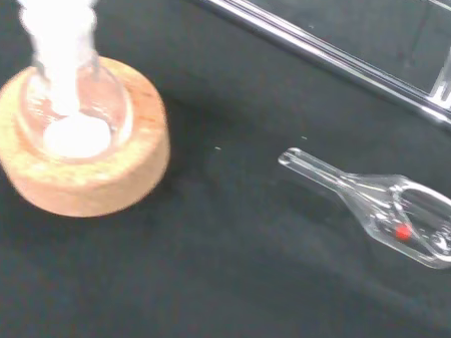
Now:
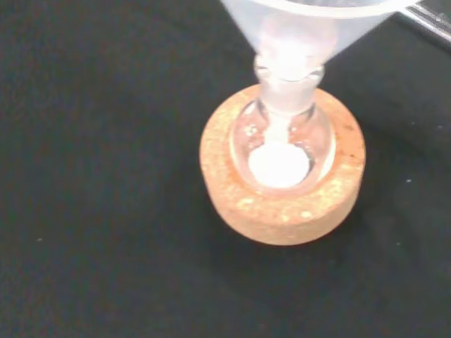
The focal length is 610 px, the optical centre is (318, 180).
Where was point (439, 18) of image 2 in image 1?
[243, 2]
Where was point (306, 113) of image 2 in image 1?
[89, 68]
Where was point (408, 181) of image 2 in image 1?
[217, 148]
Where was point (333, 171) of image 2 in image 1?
[132, 136]
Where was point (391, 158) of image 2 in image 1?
[200, 129]
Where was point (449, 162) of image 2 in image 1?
[257, 129]
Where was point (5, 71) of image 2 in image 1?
out of view
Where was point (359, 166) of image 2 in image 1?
[159, 130]
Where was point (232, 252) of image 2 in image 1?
[32, 227]
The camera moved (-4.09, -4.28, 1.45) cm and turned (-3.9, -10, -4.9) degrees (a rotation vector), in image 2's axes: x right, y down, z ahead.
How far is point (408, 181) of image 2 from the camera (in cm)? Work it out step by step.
Match in image 1: (217, 148)
Lens distortion: small
Corrected for the turn = (217, 148) rotated by (3.9, 10, 4.9) degrees = (329, 103)
Disparity in x = 329 - 408 = -79 px
Pixels from centre = 329 - 318 = 11 px
Depth = (focal length * move right - pixels from centre * move ahead) / disparity = (610 * (-4.09) - 11 * 1.45) / (-79) = (-2494.9 - 15.95) / (-79) = -2510.85 / (-79) = 31.8 cm
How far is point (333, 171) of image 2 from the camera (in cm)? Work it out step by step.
Match in image 1: (132, 136)
Lens distortion: small
Corrected for the turn = (132, 136) rotated by (3.9, 10, 4.9) degrees = (248, 85)
Disparity in y = 85 - 171 = -86 px
Pixels from centre = 85 - 180 = -95 px
Depth = (focal length * move down - pixels from centre * move ahead) / disparity = (610 * (-4.28) - (-95) * 1.45) / (-86) = (-2610.8 - (-137.75)) / (-86) = -2473.05 / (-86) = 28.8 cm
